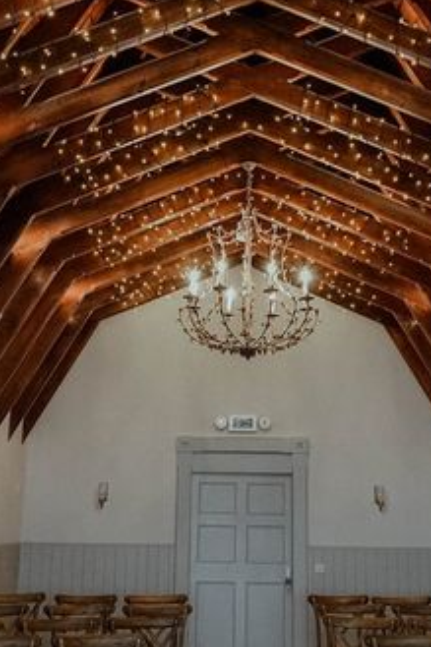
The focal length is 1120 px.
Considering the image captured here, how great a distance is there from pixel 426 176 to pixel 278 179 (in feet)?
7.44

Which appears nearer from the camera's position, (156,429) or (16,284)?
(16,284)

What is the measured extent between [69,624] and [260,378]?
6.36m

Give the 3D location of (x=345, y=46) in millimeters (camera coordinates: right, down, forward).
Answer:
(1005, -2139, 8434)

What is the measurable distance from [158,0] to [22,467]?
710cm

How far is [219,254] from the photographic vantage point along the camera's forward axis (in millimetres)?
9173

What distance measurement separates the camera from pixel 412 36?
6526 mm

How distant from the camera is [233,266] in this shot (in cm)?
1312

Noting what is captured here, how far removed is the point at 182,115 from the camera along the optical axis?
835cm

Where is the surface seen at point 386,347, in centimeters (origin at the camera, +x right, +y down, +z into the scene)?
(201, 27, 1320)

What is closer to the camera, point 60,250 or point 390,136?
point 390,136

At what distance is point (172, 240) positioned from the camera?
11570 mm

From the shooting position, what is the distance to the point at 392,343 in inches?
520

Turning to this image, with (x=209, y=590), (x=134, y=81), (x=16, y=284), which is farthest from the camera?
(x=209, y=590)

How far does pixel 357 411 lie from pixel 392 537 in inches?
56.7

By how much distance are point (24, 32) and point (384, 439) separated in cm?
752

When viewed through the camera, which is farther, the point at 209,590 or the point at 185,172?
the point at 209,590

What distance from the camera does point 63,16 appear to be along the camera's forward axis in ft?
24.1

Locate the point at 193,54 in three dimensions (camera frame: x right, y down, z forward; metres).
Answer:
(-0.15, -1.88, 7.65)

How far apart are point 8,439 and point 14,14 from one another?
7.12 metres

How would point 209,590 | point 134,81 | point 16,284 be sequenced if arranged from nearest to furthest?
1. point 134,81
2. point 16,284
3. point 209,590

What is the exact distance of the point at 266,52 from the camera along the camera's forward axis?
762 centimetres

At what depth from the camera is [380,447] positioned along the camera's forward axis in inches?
514
